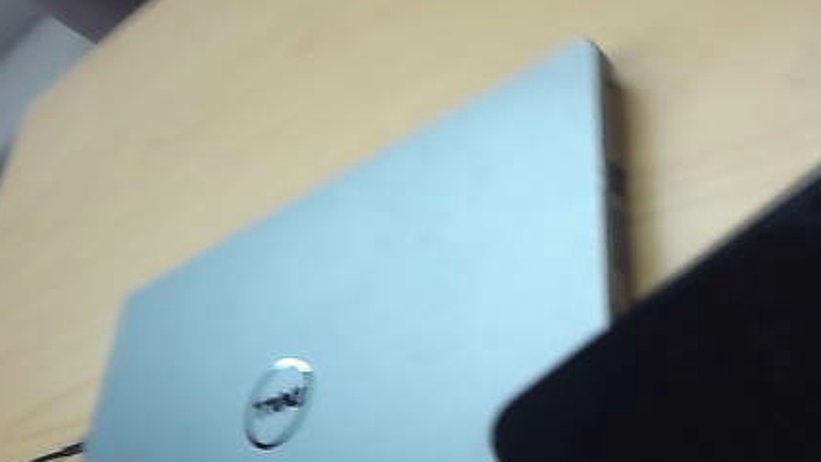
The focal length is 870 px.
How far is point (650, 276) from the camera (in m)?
0.298
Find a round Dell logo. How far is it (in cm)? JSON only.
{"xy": [279, 399], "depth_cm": 37.1}
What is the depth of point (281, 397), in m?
0.370
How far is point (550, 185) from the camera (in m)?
0.317
